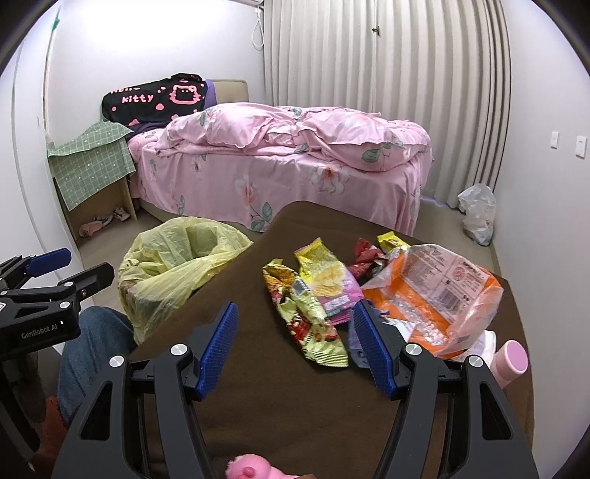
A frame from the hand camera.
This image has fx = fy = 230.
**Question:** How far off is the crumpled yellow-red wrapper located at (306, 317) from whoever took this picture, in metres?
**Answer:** 0.246

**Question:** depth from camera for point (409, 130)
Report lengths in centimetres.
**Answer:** 76.7

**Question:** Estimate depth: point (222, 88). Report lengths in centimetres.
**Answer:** 188.9

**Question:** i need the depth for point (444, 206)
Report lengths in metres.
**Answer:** 1.844

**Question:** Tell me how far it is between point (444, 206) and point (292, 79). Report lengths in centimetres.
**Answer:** 216.5

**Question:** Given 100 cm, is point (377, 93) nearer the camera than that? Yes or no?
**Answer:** No

